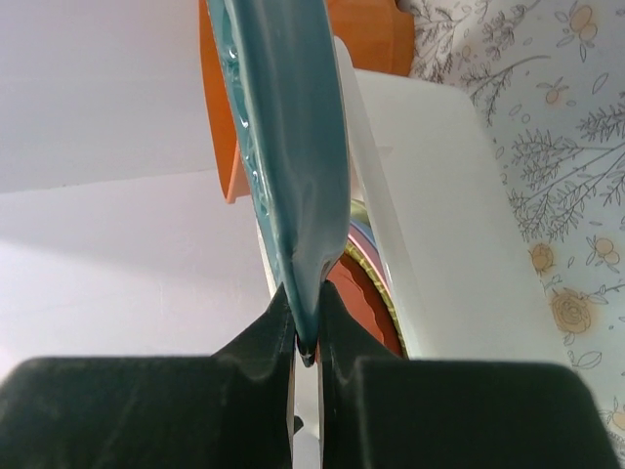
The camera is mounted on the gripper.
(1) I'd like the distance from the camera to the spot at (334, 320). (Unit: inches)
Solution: The depth is 3.9 inches.
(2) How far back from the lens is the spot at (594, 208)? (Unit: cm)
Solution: Somewhere near 22.4 centimeters.
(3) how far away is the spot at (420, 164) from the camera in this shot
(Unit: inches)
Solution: Estimated at 9.3 inches.
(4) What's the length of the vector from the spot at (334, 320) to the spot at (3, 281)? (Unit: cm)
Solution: Roughly 105.3 centimeters in a straight line.
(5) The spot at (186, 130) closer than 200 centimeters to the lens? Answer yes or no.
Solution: yes
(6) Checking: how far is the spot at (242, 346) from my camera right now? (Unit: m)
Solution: I'd say 0.082 meters.
